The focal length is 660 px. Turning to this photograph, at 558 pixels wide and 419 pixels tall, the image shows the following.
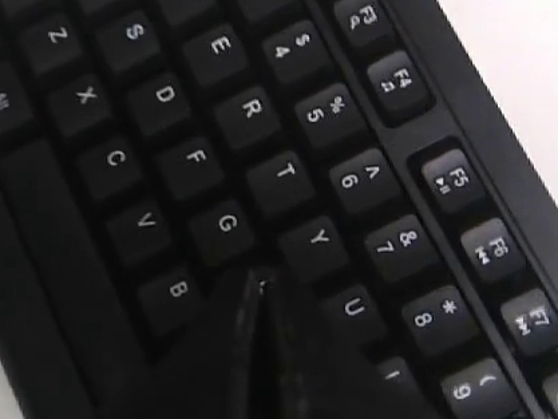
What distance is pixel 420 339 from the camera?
0.528 feet

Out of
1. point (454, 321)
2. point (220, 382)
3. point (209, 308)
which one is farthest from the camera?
point (454, 321)

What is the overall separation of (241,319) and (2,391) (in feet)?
0.396

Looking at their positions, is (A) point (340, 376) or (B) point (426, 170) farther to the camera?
(B) point (426, 170)

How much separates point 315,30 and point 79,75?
0.209 ft

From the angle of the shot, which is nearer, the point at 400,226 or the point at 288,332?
the point at 288,332

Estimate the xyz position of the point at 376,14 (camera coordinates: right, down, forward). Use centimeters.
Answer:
(2.5, -5.0, 16.6)

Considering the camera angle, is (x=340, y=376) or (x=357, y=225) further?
(x=357, y=225)

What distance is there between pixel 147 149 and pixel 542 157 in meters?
0.107

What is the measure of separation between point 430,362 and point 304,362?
0.085 metres

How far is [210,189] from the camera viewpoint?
6.61 inches

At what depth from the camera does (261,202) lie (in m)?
0.166

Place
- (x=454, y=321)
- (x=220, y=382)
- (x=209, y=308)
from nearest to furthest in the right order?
(x=220, y=382)
(x=209, y=308)
(x=454, y=321)

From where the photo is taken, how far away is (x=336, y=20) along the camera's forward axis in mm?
167

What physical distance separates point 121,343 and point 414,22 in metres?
0.111

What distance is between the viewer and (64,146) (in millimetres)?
173

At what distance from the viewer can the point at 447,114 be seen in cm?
16.7

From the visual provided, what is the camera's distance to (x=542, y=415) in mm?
160

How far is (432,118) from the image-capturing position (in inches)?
6.59

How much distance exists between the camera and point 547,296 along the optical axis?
0.528 ft

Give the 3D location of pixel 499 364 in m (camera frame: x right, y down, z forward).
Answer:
(0.052, 0.036, 0.161)

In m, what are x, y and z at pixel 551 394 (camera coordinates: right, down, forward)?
(0.062, 0.042, 0.158)

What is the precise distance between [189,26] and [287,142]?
0.041m
